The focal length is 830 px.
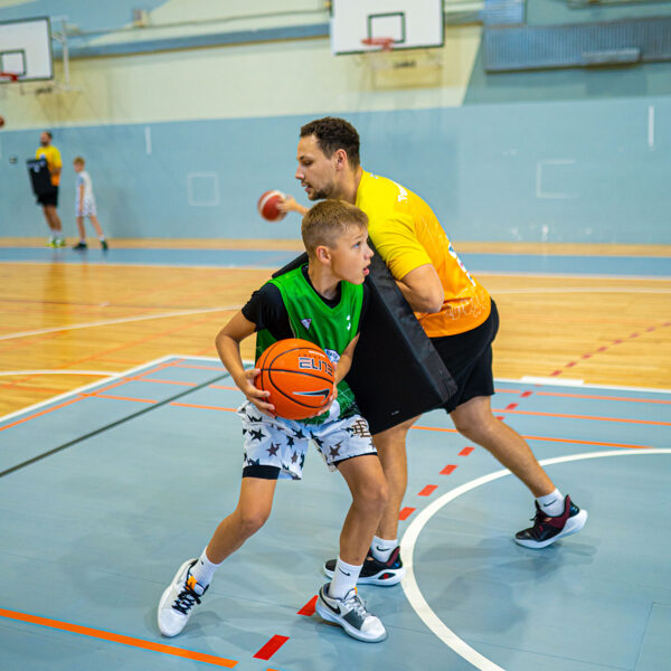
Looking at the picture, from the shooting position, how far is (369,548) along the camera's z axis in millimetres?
2896

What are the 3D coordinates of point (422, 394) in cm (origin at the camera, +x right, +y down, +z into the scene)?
(30, 20, 284)

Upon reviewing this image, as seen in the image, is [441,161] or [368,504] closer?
[368,504]

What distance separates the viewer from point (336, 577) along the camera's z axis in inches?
106

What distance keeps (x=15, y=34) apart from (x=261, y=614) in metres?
15.6

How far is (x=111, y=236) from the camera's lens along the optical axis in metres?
16.5

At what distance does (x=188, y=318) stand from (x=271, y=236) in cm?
727

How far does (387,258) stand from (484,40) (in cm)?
1160

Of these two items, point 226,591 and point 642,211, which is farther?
point 642,211

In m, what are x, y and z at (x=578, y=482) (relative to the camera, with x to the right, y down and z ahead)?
(1.13, 0.69, 3.87)

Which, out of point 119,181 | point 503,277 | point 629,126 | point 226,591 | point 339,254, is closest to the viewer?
point 339,254

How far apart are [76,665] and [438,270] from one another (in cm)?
175

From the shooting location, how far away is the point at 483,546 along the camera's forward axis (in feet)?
10.7

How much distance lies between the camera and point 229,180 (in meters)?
15.4

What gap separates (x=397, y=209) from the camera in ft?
9.12

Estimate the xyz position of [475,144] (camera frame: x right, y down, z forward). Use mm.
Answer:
(2308, -3135, 13656)

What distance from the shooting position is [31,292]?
10109mm

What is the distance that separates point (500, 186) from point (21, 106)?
9.67m

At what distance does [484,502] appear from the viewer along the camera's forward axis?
12.0 ft

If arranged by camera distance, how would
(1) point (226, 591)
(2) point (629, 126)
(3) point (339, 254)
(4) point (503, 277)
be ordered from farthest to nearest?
(2) point (629, 126)
(4) point (503, 277)
(1) point (226, 591)
(3) point (339, 254)

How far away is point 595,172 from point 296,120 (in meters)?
5.21

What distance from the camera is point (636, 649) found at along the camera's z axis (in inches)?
98.3
